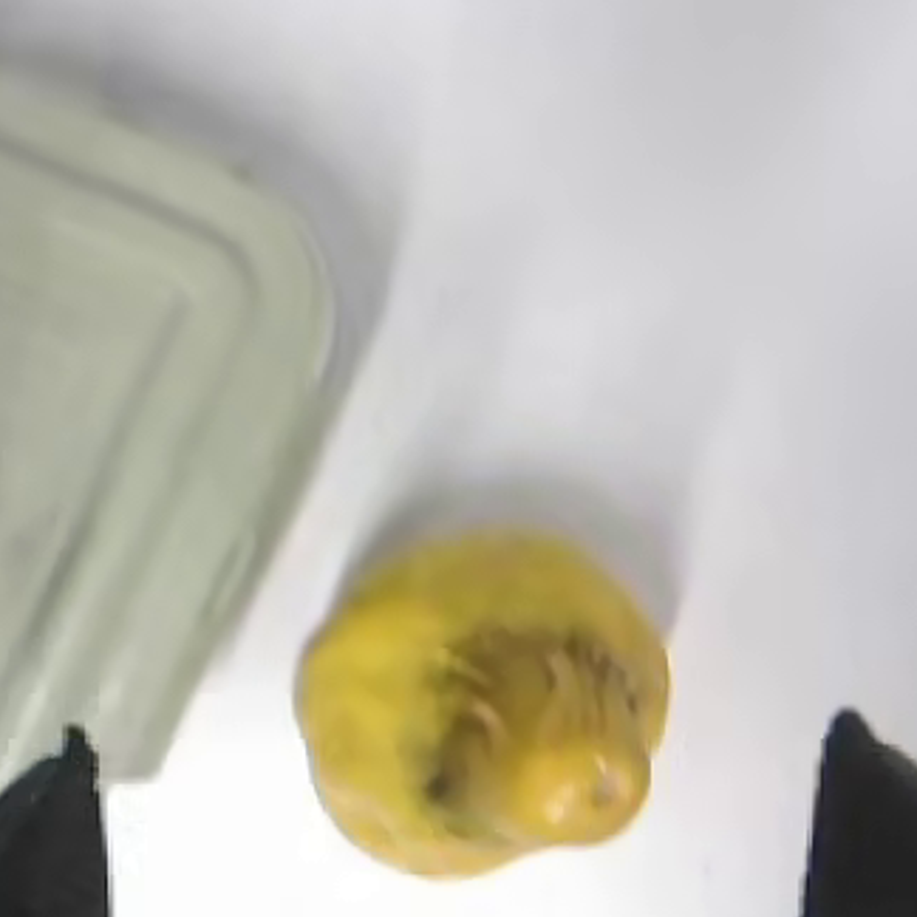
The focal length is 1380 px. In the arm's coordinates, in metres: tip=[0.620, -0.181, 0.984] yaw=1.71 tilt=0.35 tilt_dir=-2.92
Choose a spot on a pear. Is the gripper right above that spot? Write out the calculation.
Pear: pixel (488, 703)
Going straight down, the gripper lands at: (463, 625)
Gap right in the picture: about 0.004 m
Gap up in the picture: about -0.013 m
Picture right, in the arm's axes = (cos(yaw), sin(yaw)) = (cos(1.71), sin(1.71)) = (-0.139, 0.990)
Picture up, in the arm's axes = (-sin(yaw), cos(yaw)) = (-0.990, -0.139)
Move = gap right * picture right + gap up * picture up = 0.004 * (-0.139, 0.990) + (-0.013) * (-0.990, -0.139) = (0.012, 0.006) m
Target = tip + move = (0.620, -0.181) + (0.012, 0.006) = (0.632, -0.175) m
Length of the move = sqrt(0.012^2 + 0.006^2) = 0.013 m
Lined up (within 0.02 m)? 0.013 < 0.02, so yes
